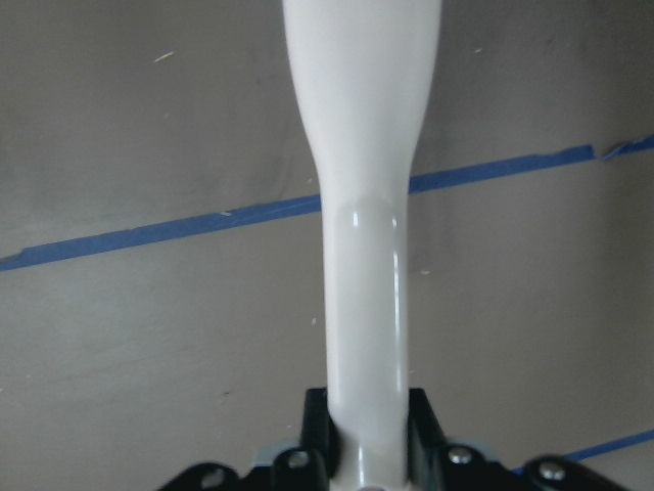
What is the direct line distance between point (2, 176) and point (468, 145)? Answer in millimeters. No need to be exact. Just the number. 242
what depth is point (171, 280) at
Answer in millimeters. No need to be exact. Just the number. 263
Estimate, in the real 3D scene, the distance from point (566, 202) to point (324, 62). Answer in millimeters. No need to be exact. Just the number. 226
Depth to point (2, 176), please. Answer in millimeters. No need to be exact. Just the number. 230
